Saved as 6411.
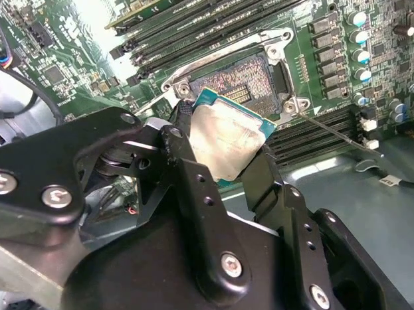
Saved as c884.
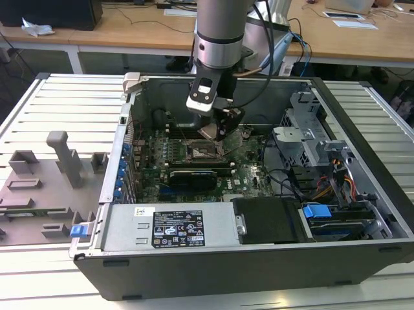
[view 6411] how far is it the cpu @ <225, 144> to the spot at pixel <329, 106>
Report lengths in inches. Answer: 4.6
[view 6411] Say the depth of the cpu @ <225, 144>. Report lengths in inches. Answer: 5.7
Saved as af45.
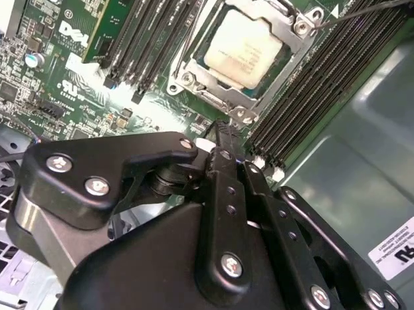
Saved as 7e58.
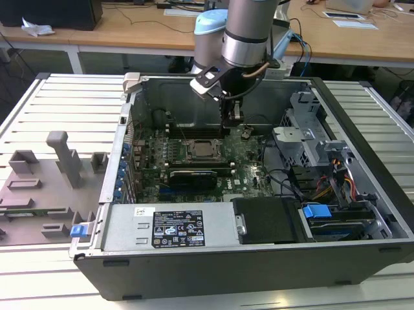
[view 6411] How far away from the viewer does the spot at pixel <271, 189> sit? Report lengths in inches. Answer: 4.9
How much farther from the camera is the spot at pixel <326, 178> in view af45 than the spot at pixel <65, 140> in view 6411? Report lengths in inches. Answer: 4.5
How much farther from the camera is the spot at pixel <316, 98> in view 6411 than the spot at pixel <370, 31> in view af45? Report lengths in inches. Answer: 1.2
